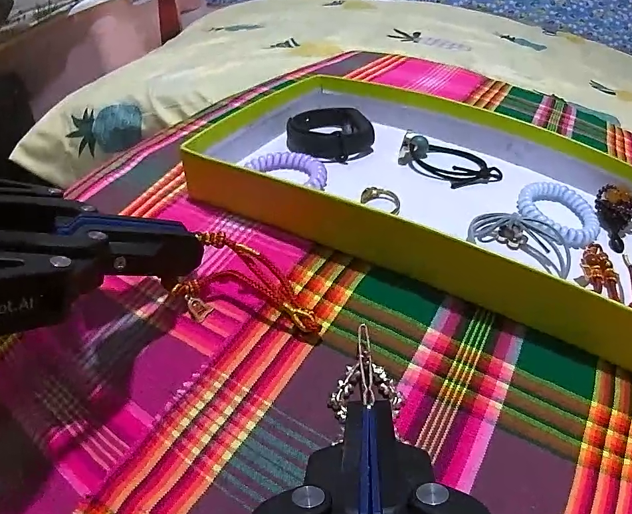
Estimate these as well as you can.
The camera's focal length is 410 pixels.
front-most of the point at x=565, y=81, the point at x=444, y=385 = point at x=444, y=385
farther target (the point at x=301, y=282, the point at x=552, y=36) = point at x=552, y=36
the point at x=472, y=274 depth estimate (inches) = 6.2
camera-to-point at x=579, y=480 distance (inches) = 4.2
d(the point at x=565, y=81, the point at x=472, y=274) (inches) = 33.3
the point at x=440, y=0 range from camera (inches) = 47.1
